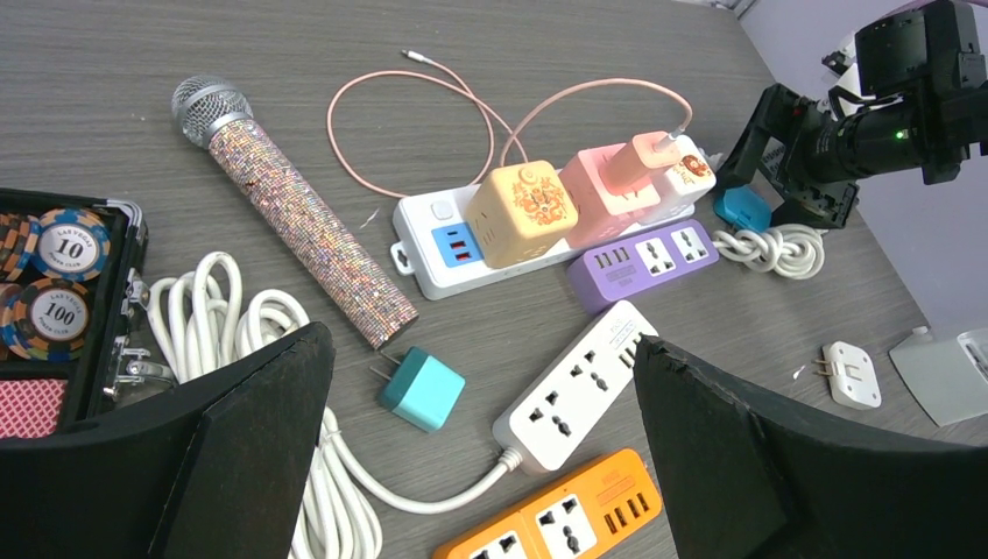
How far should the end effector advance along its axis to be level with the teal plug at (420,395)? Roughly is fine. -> 3in.
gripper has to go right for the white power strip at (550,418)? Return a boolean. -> True
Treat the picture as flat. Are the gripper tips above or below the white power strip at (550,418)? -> The gripper tips appear above the white power strip at (550,418) in the picture.
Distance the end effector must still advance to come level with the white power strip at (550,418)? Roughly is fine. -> About 3in.
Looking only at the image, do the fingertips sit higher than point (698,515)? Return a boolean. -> True.
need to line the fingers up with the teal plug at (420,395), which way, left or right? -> Left, I think.
